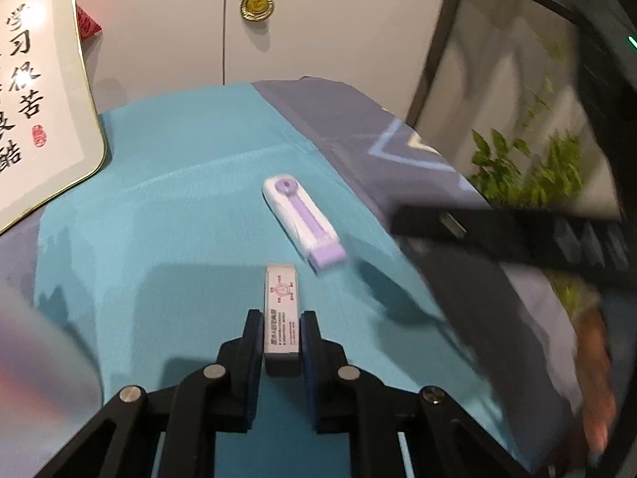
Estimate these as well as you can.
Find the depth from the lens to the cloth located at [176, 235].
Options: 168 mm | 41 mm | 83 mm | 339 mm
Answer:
168 mm
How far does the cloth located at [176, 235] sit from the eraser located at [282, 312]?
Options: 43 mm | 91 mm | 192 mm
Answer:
91 mm
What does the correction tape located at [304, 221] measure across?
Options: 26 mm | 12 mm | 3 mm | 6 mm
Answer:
26 mm
